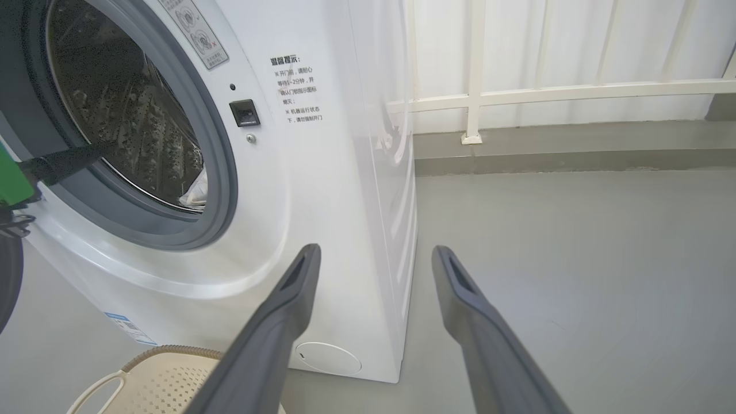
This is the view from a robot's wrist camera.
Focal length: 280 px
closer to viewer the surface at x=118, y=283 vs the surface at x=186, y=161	The surface at x=118, y=283
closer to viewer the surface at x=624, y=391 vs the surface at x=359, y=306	The surface at x=359, y=306
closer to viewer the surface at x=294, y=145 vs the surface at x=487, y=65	The surface at x=294, y=145
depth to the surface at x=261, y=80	191 mm
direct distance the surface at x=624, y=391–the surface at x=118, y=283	758 mm
